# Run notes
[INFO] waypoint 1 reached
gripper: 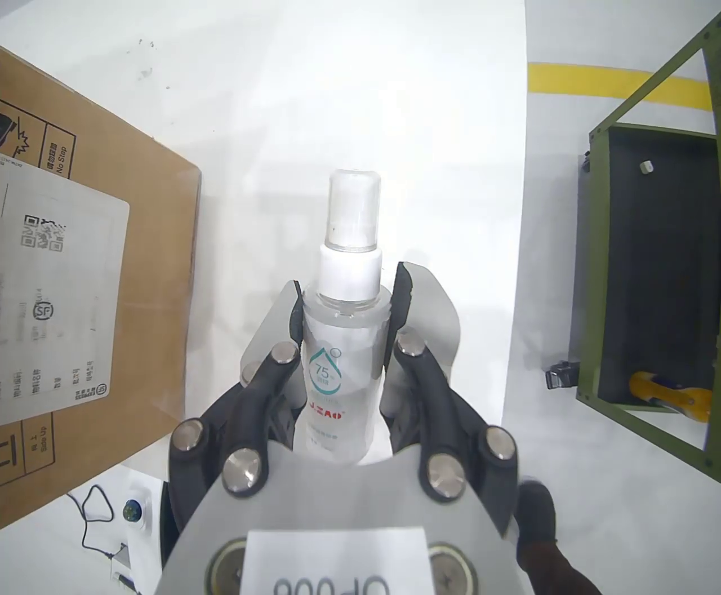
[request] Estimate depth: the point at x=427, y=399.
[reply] 2.9 in
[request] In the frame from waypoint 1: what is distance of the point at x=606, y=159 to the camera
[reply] 22.3 in
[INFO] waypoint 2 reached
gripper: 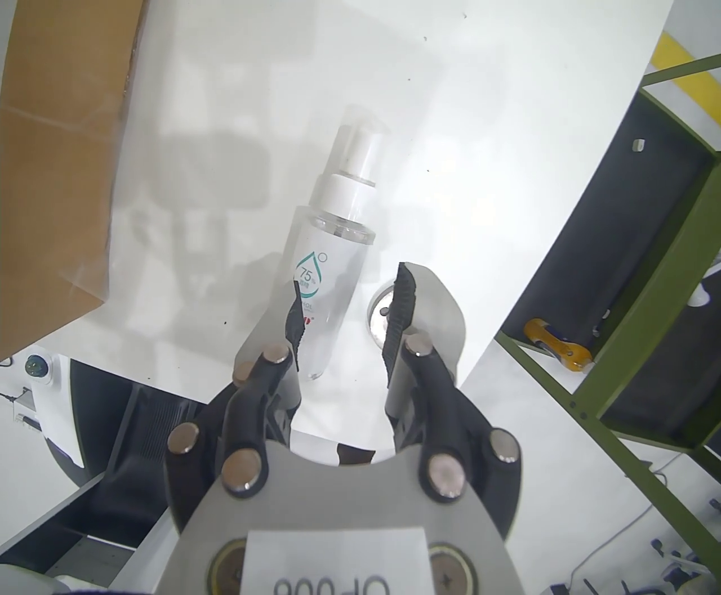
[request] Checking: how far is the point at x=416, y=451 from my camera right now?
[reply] 2.5 in
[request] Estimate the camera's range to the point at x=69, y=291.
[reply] 5.8 in
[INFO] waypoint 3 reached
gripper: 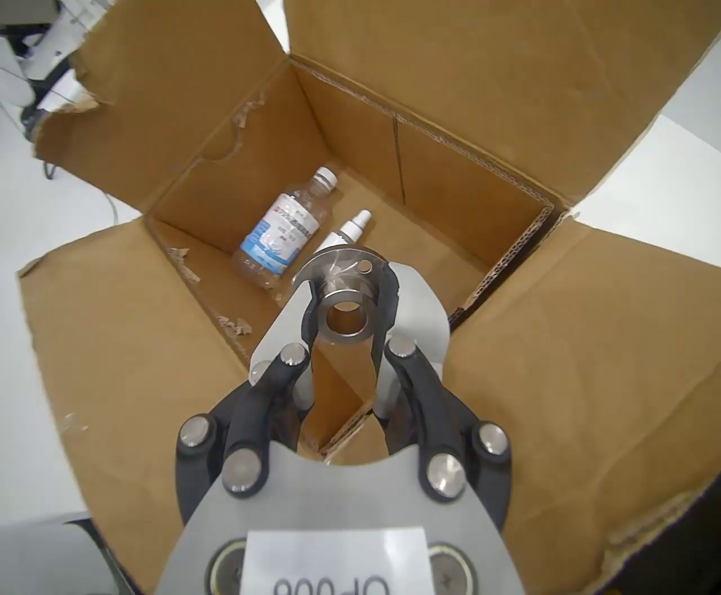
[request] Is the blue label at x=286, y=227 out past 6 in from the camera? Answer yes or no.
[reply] yes
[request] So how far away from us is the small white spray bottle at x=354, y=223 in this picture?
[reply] 13.8 in
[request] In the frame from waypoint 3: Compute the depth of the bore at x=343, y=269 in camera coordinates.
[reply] 5.0 in
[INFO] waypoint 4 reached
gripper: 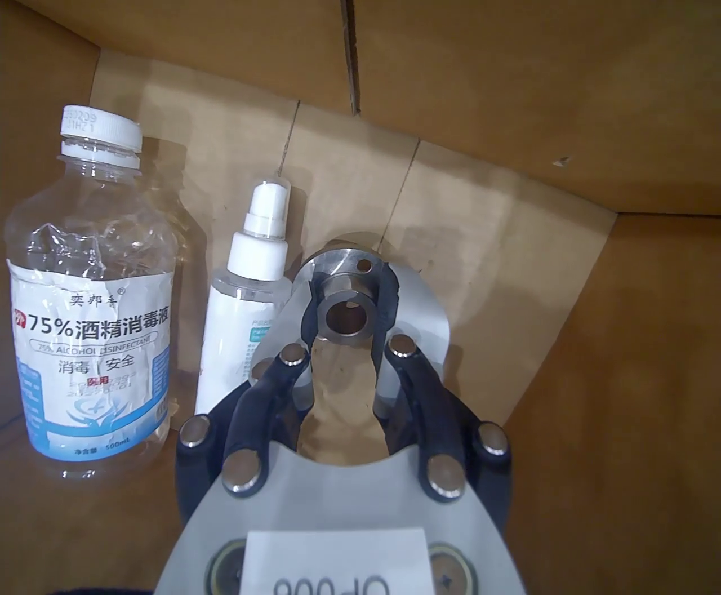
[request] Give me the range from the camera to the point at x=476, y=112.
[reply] 3.3 in
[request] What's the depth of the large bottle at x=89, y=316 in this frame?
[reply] 4.1 in
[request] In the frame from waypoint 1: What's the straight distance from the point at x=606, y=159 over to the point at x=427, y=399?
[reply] 32.5 in
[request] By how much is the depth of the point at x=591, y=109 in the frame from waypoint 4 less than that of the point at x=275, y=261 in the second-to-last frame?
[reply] 11.2 in
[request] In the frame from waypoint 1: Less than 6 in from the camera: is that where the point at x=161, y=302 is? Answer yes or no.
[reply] no
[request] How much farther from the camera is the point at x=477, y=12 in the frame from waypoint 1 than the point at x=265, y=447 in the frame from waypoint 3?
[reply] 5.0 in
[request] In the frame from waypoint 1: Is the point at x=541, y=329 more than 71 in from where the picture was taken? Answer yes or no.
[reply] no
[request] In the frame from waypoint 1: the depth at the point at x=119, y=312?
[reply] 7.0 in
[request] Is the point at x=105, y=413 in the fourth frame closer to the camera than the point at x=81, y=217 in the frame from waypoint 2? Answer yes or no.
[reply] yes
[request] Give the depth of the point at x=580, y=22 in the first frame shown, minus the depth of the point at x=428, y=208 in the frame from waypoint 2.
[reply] 21.1 in
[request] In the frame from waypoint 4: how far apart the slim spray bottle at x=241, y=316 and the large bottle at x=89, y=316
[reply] 2.3 in
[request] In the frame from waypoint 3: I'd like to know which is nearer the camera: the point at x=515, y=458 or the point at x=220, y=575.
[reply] the point at x=220, y=575
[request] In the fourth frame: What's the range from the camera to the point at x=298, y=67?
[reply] 3.6 in
